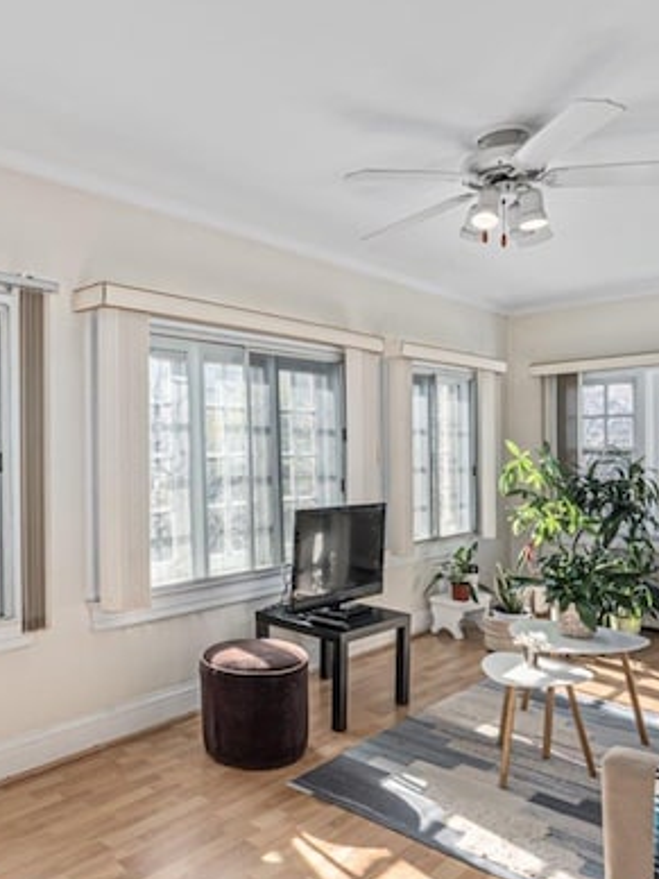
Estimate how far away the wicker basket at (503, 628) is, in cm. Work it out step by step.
Edges: (478, 619), (530, 619)
Actual size ≈ 33.9 cm
Apparent size = 530 − 478 = 52 px
Focal length ≈ 710 px
Depth = focal length × actual size ÷ apparent size = 710 × 33.9 ÷ 52 = 462.9 cm
